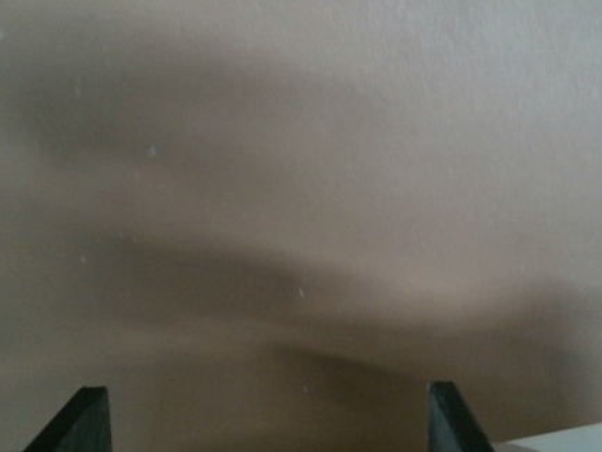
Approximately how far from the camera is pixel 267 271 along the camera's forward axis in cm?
21.0

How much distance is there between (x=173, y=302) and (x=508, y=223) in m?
0.133

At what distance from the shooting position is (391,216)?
0.202 metres

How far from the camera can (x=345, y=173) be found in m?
0.196

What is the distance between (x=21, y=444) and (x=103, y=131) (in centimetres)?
14.7

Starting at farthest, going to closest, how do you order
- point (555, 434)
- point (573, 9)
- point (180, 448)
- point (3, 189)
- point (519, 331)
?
1. point (180, 448)
2. point (519, 331)
3. point (3, 189)
4. point (573, 9)
5. point (555, 434)

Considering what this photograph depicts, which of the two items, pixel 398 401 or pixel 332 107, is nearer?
pixel 332 107

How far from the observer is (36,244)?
0.674ft

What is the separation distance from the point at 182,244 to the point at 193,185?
0.024m

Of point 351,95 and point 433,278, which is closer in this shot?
point 351,95

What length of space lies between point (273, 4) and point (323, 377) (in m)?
0.147

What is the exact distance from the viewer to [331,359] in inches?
8.84

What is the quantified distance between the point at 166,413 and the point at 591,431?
0.162 metres

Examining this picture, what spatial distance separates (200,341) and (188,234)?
0.047m

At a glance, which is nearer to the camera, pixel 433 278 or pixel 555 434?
pixel 555 434

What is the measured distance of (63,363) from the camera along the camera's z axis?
0.736 feet

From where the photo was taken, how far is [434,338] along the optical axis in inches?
8.71

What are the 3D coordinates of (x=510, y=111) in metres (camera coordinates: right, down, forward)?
(0.075, -0.041, 0.188)

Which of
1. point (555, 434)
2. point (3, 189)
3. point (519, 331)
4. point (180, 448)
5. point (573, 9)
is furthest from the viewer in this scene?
point (180, 448)

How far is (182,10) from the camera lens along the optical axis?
17.6cm

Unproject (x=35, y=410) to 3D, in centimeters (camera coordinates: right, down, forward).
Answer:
(-11.3, 7.8, 23.3)

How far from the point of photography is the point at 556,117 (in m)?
0.189

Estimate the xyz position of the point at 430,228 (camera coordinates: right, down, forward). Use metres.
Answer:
(0.049, 0.001, 0.204)
